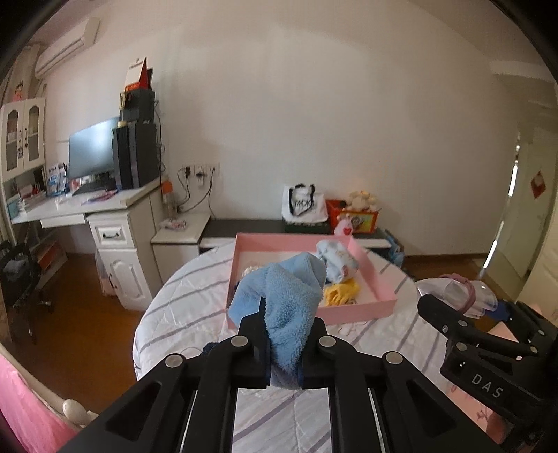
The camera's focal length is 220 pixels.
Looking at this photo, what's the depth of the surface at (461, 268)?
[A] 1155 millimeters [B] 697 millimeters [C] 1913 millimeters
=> [C] 1913 millimeters
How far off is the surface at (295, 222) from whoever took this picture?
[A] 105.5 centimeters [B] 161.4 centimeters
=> [B] 161.4 centimeters
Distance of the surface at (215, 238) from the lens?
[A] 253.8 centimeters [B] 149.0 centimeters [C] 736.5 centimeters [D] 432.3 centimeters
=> [B] 149.0 centimeters
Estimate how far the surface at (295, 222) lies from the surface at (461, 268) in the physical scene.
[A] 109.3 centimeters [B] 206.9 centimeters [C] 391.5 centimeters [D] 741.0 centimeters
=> [B] 206.9 centimeters
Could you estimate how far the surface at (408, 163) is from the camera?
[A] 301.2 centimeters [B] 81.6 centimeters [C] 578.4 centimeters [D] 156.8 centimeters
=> [D] 156.8 centimeters
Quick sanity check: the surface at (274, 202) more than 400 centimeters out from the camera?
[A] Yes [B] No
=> [B] No
